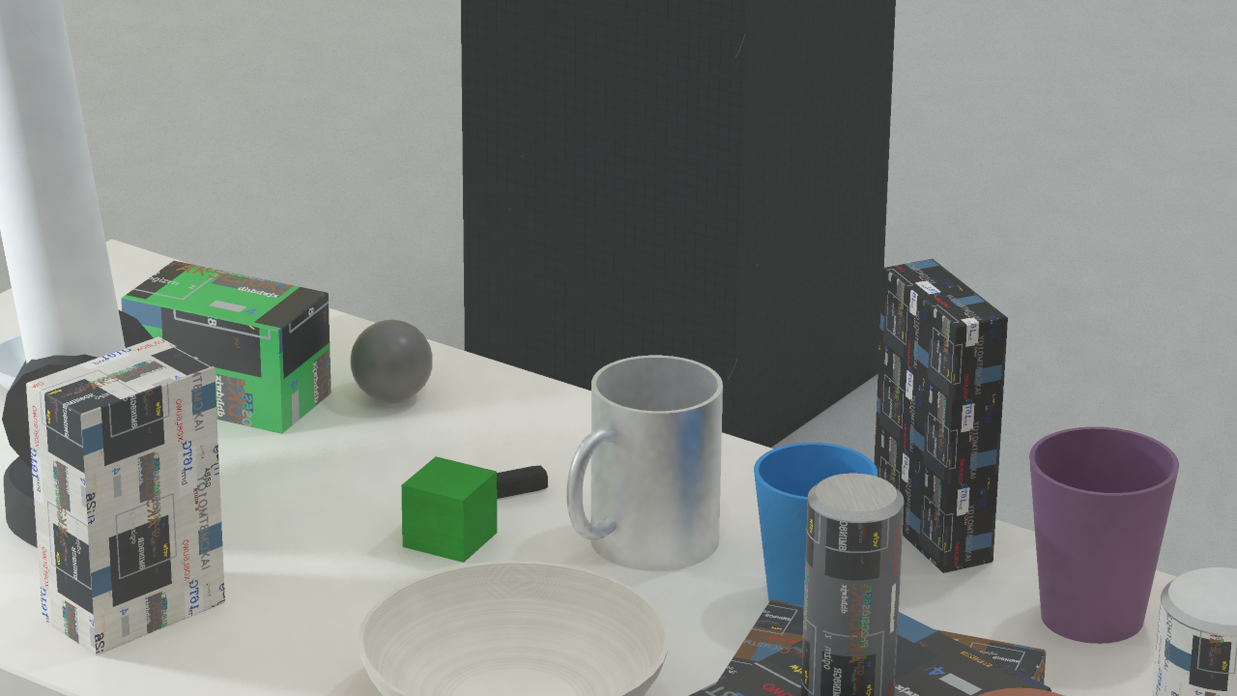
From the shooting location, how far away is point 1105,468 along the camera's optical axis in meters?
2.23

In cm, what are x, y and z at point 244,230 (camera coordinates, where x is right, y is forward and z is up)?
(-48.6, 470.0, 15.2)

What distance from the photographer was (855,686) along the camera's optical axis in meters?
2.02

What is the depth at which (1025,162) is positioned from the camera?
4927mm

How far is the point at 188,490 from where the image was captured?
7.191 ft

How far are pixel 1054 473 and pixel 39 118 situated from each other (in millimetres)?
656

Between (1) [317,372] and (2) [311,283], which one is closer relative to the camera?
(1) [317,372]

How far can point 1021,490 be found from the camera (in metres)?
4.07

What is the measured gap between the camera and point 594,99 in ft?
13.18

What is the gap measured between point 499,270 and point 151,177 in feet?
2.75

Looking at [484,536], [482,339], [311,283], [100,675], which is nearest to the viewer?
[100,675]

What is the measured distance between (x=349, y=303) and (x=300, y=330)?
6.763 feet

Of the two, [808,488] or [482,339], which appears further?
[482,339]

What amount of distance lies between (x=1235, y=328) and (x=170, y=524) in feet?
8.18

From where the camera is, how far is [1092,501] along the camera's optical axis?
2.15 metres

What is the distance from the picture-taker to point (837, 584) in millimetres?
1994

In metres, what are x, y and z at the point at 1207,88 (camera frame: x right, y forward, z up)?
(0.842, 5.181, 0.371)
